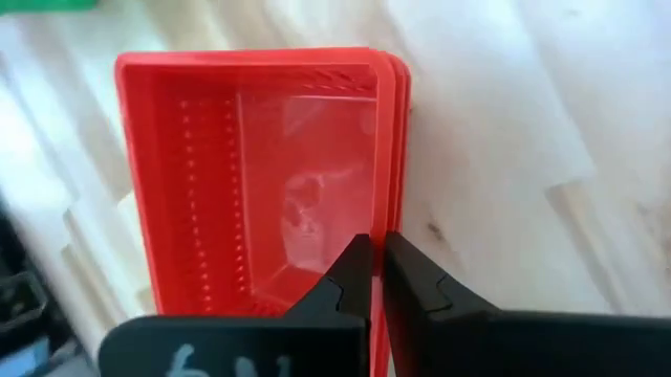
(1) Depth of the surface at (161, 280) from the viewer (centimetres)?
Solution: 15.7 centimetres
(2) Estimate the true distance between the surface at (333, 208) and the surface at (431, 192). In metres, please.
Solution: 0.052 metres
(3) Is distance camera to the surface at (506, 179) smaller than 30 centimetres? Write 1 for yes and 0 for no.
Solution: 1
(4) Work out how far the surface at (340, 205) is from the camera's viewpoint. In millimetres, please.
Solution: 182 millimetres
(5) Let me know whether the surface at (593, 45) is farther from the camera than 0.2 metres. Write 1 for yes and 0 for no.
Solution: 0
